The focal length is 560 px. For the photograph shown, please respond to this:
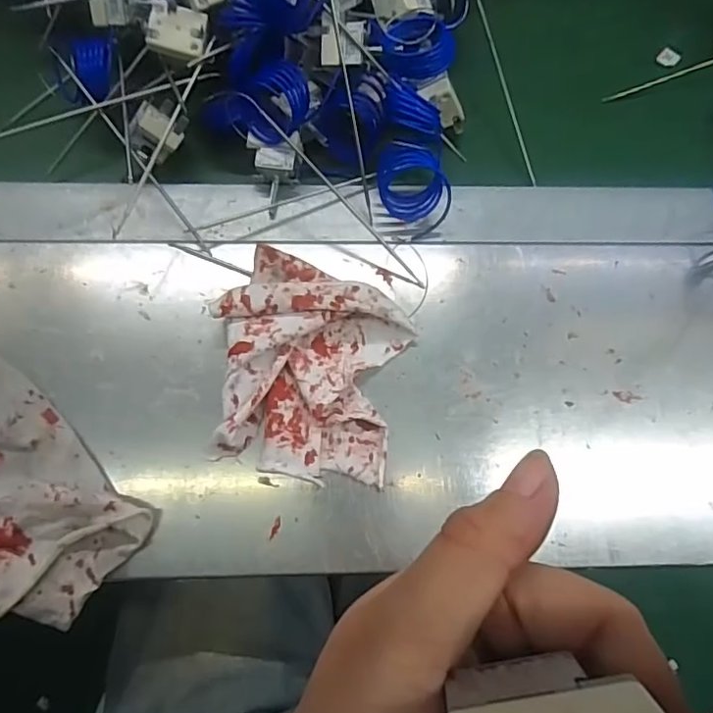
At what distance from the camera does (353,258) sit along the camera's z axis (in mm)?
394

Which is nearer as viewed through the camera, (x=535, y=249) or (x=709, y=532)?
(x=709, y=532)

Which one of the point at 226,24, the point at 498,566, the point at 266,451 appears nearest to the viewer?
the point at 498,566

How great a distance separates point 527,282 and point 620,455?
130 millimetres

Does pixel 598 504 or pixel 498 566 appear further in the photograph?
pixel 598 504

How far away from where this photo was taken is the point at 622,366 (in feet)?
1.230

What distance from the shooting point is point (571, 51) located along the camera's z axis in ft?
1.560

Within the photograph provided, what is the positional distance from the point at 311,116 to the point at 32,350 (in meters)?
0.249

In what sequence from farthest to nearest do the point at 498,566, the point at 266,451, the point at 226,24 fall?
the point at 226,24
the point at 266,451
the point at 498,566

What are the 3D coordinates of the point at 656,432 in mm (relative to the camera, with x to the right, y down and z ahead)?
(196, 50, 361)

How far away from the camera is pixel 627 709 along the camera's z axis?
0.095 m

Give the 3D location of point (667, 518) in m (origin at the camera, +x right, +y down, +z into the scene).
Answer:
(0.197, 0.102, 0.351)

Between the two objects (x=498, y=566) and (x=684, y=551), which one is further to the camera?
(x=684, y=551)

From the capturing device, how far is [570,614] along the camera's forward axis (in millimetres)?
126

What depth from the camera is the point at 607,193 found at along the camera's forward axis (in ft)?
1.387

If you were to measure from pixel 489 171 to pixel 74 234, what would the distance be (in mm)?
309

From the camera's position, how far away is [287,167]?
0.391 m

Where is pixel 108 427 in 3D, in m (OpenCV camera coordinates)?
(-0.154, 0.044, 0.346)

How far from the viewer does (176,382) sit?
0.358 m

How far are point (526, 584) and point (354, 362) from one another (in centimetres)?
24.0

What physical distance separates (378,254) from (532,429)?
16.0cm

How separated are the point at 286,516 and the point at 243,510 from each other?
0.027m

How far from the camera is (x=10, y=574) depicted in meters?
0.319
